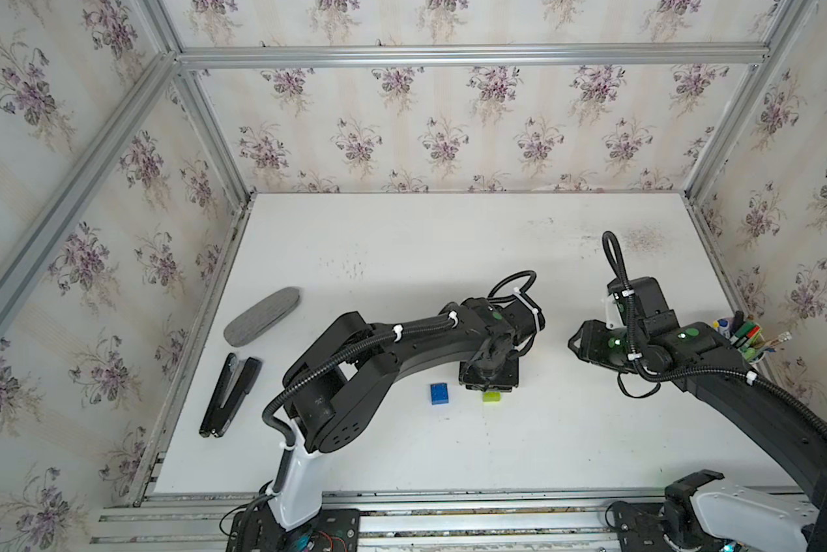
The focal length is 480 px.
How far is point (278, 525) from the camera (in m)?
0.613
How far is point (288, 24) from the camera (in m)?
0.931
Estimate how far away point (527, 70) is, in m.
1.025
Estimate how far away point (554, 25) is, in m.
0.955
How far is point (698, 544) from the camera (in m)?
0.682
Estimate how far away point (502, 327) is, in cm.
66.6
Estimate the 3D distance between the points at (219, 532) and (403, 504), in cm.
27.8
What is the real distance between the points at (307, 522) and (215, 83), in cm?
86.2
